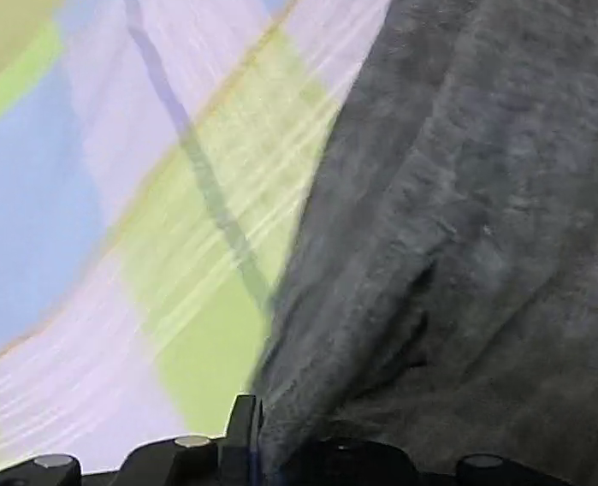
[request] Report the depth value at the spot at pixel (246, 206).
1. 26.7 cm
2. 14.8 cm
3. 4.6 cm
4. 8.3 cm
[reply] 1
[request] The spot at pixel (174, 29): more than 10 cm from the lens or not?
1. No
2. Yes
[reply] 2
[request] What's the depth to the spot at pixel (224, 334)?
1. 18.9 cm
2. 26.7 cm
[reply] 2
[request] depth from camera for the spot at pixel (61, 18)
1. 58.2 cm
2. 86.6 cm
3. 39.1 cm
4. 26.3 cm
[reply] 3
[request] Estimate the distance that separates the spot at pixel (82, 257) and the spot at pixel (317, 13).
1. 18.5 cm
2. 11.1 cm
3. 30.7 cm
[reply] 1
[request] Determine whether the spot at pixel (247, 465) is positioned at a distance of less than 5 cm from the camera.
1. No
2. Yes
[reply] 1
